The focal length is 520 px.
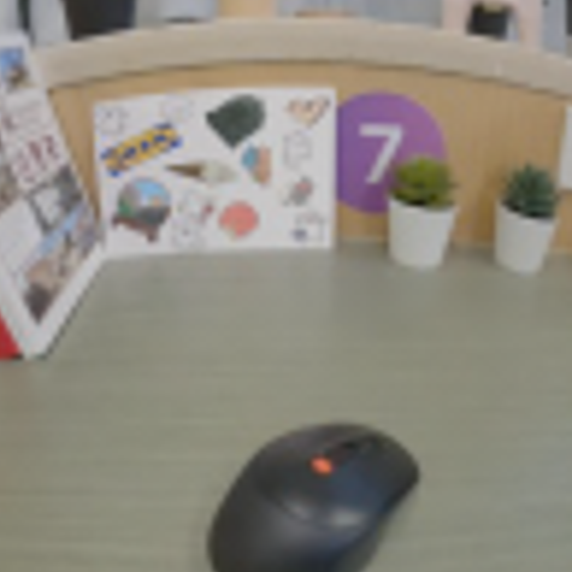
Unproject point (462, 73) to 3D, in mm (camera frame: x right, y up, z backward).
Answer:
(155, 202, -421)

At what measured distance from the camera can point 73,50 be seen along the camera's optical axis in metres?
0.400

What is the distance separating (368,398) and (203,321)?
139mm

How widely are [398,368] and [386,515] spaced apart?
13.8 cm

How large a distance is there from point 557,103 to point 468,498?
0.390 meters

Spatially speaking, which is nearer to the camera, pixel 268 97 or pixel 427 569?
pixel 427 569

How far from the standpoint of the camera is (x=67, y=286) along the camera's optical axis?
1.280ft

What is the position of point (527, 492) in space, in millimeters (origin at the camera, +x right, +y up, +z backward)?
(128, -101, -233)

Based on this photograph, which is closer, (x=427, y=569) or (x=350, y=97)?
(x=427, y=569)

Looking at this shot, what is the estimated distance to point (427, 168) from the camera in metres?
0.423

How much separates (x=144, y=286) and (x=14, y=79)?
0.714 ft

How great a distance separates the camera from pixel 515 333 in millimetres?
365

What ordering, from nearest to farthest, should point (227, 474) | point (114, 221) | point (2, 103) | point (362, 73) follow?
point (227, 474) < point (2, 103) < point (362, 73) < point (114, 221)

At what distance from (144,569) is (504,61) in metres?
0.478

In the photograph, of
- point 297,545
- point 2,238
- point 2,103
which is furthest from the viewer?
point 2,103

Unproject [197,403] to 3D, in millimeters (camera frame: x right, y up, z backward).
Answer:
(-52, -68, -295)

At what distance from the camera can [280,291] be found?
0.409 m

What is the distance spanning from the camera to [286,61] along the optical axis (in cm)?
42.0

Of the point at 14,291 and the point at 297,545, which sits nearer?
the point at 297,545

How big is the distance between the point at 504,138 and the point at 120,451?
0.423 metres

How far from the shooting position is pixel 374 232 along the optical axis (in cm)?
49.5

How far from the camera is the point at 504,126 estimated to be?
44.4 centimetres

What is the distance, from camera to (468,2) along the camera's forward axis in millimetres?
466
